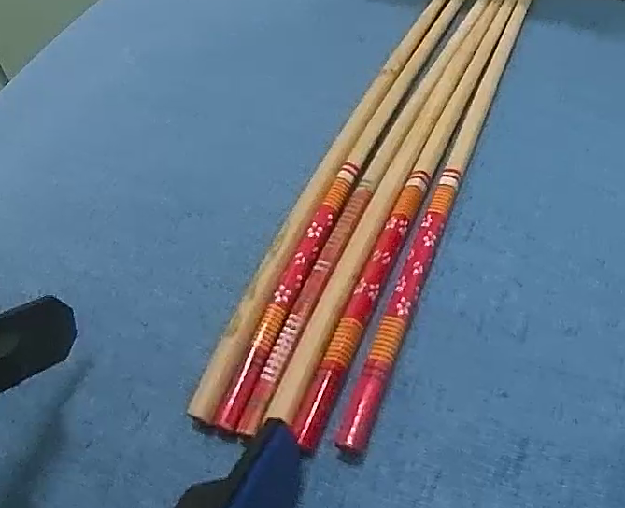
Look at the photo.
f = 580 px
(1) Which has the lower depth value, the spot at (x=238, y=410) or the spot at (x=113, y=298)? Answer in JSON.
Solution: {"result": "spot at (x=238, y=410)"}
(2) From this vantage point, how far off is the spot at (x=212, y=49) (centimeters)? Answer in JSON.
Solution: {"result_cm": 26.4}
(3) What is the depth value of the spot at (x=608, y=291) (centimeters)? Answer in JSON.
Solution: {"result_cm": 12.7}
